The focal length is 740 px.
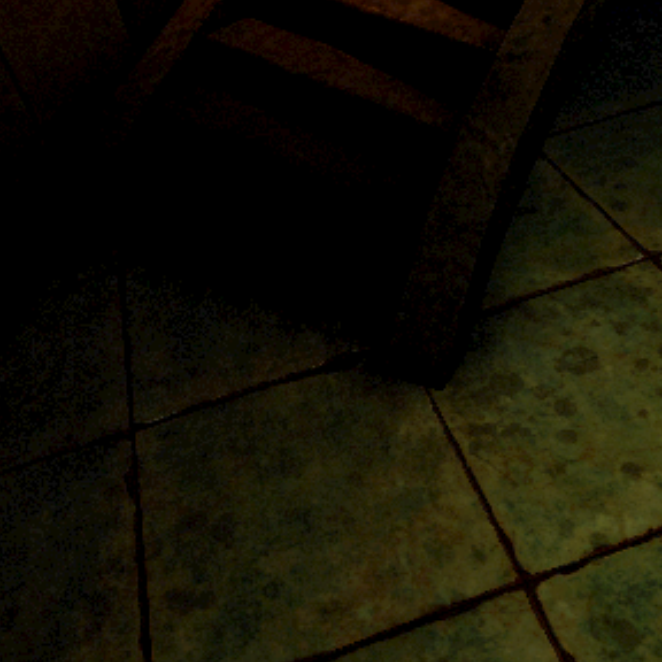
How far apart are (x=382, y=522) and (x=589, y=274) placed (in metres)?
1.42

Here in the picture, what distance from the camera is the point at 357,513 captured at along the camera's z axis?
96.3 inches

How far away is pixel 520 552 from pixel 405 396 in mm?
745

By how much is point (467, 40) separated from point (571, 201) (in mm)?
998

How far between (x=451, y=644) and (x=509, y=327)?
1.28 meters

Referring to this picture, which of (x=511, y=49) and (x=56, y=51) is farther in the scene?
(x=56, y=51)

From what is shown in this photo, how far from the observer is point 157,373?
3134 millimetres

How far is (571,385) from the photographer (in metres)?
2.65

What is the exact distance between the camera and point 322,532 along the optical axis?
2.42 meters

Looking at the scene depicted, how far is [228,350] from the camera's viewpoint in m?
3.15

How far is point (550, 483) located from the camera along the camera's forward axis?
2.38m

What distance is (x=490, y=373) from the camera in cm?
277

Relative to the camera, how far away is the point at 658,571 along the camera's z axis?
83.0 inches

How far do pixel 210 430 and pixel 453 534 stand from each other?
3.36 feet

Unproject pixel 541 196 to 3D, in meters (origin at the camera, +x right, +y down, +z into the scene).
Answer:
(1.02, -0.66, 3.52)

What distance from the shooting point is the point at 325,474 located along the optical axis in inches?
102

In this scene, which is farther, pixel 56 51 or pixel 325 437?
pixel 56 51

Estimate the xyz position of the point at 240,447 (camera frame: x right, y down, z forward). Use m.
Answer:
(-0.33, 0.43, 2.75)

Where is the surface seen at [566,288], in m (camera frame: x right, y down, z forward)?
(0.98, -0.18, 3.02)

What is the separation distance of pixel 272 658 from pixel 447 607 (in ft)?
1.72
